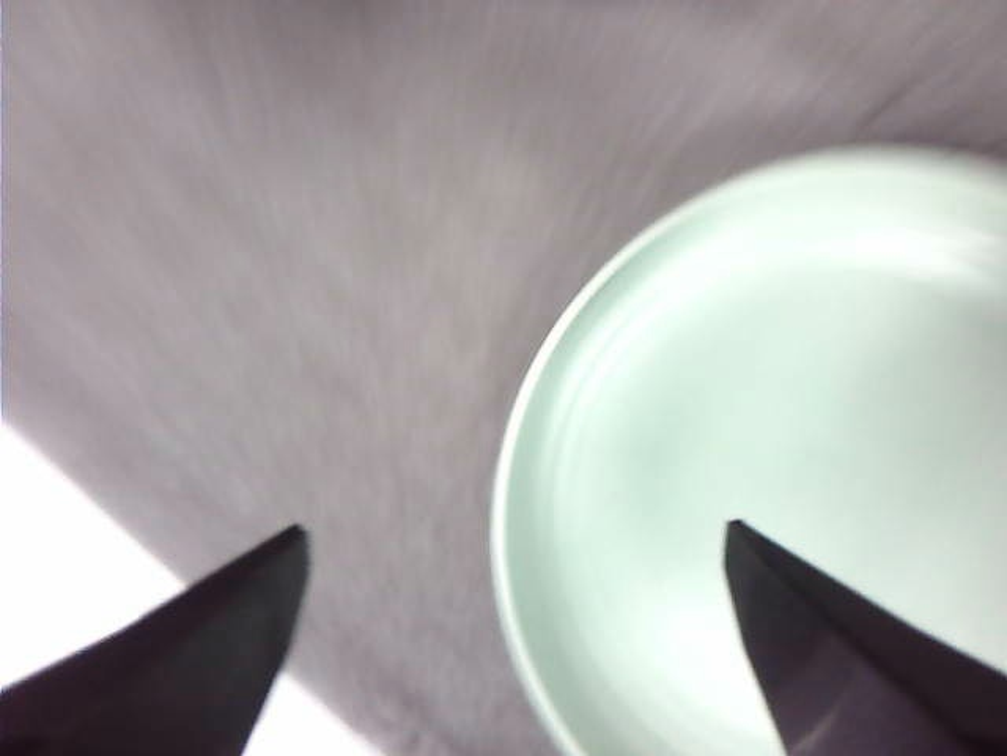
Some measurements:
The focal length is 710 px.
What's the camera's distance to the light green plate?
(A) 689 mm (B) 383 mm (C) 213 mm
C
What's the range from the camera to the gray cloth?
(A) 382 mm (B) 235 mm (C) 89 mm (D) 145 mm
B
